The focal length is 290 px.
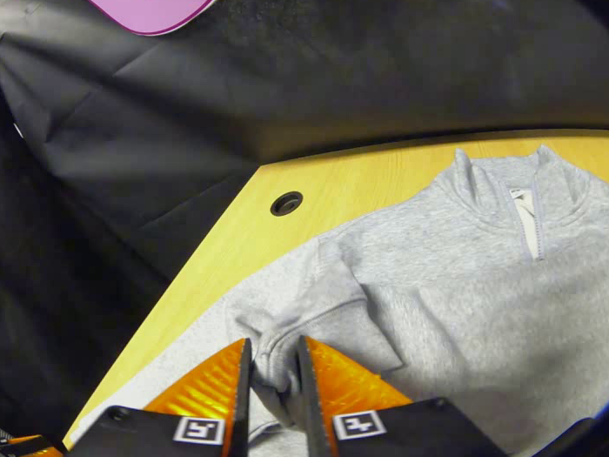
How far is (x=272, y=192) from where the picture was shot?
0.44m

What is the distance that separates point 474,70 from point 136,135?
54.7cm

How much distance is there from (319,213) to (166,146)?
316mm

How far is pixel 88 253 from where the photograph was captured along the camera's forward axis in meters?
0.49

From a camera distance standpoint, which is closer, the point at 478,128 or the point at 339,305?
the point at 339,305

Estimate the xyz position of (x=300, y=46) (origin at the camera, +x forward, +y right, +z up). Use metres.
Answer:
(0.292, 0.004, 0.268)

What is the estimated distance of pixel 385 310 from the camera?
16.9 centimetres

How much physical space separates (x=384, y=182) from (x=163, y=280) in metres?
0.60

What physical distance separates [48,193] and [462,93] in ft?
2.64

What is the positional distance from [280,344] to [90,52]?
0.57 meters

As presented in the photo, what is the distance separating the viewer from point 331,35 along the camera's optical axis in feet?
0.88

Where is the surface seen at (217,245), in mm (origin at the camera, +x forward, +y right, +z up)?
(398, -129, -30)

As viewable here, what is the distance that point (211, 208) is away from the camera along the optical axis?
53.1 cm

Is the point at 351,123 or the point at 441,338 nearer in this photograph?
the point at 441,338

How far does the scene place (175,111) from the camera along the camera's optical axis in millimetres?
398

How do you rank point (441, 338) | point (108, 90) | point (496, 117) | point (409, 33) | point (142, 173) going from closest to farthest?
point (441, 338), point (409, 33), point (496, 117), point (108, 90), point (142, 173)

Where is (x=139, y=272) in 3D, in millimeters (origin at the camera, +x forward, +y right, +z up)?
(596, -405, -128)

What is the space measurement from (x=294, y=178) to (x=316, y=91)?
0.525ft

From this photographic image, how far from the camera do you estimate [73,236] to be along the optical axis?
18.56 inches

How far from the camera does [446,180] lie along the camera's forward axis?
26.5 centimetres

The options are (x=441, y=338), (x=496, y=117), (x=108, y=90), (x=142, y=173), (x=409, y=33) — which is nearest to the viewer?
(x=441, y=338)

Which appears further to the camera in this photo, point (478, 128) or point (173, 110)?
point (173, 110)

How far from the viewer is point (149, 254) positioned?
0.59 metres
